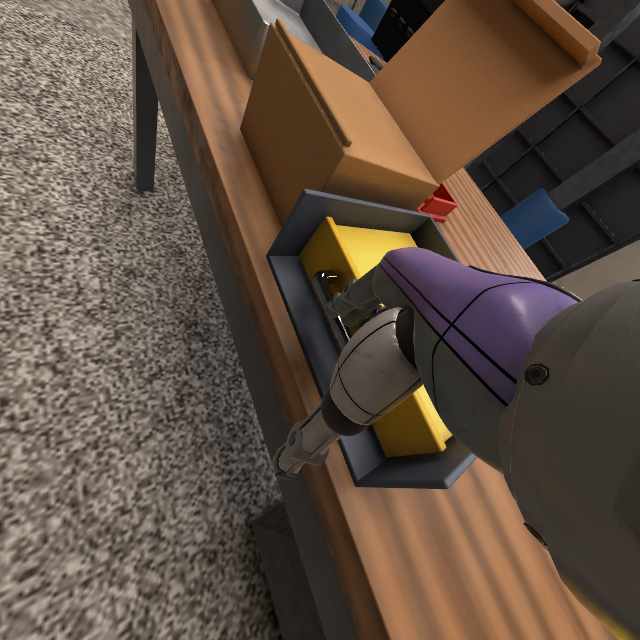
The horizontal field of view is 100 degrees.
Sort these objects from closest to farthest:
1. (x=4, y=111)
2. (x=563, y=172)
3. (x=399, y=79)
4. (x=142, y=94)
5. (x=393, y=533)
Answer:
(x=393, y=533), (x=399, y=79), (x=142, y=94), (x=4, y=111), (x=563, y=172)

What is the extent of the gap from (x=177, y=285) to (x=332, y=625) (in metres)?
1.17

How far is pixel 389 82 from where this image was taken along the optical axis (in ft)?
1.31

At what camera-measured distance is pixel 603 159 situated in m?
2.60

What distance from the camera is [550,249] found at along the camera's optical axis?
11.545ft

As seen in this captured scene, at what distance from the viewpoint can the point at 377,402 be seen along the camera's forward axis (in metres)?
0.10

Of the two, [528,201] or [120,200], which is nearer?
[120,200]

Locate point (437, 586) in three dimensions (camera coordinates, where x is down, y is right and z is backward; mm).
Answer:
(241, 106, -241)

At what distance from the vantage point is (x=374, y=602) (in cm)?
21.1

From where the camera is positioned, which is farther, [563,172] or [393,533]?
[563,172]

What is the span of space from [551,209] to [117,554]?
4139 millimetres

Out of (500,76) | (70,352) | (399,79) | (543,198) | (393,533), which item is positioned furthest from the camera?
(543,198)

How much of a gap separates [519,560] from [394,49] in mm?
1852

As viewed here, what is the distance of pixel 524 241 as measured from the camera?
3153 mm

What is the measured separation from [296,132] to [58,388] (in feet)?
3.33

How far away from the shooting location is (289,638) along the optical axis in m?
0.70

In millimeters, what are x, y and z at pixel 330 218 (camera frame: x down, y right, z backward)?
(-106, 11, -278)

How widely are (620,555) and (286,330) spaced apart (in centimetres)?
26.3

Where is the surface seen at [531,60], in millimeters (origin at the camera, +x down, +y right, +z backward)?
(-296, 241, -304)

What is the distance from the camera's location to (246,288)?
322 millimetres

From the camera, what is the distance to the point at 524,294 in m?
0.06

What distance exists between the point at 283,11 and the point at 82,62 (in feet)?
4.74
